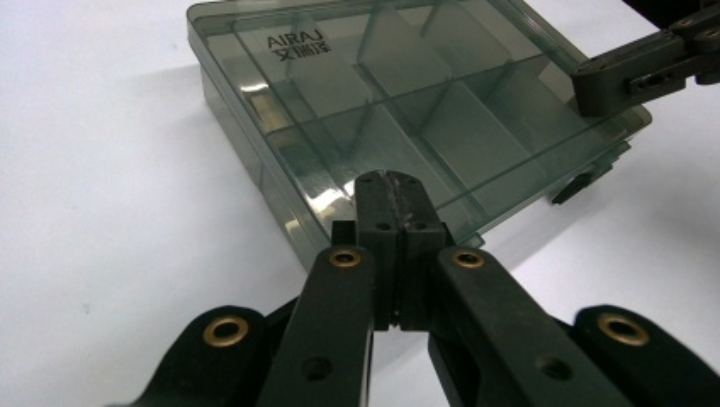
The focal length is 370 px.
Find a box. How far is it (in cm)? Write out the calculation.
Pixel: (408, 102)
Endpoints: (226, 132), (635, 132)
Size in pixels = 635 − 226 = 409 px
Actual size ≈ 20.0 cm
Depth = focal length × actual size / size in pixels = 370 × 20.0 / 409 = 18.1 cm
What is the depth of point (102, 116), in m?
0.162
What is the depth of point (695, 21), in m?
0.153
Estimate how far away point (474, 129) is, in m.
0.167
